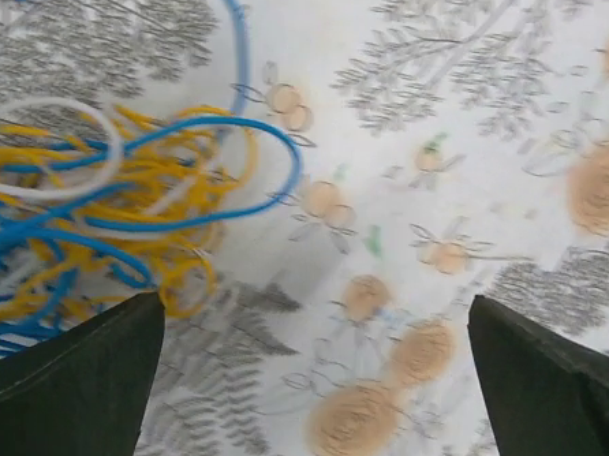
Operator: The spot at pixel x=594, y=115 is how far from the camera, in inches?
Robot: 8.3
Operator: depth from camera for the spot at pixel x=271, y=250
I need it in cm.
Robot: 18.9
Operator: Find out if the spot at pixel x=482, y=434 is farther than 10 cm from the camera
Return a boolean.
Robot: true
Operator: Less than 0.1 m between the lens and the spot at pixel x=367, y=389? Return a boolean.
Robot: false
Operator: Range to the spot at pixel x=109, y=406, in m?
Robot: 0.114
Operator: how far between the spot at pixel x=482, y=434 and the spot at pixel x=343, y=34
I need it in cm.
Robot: 18.8
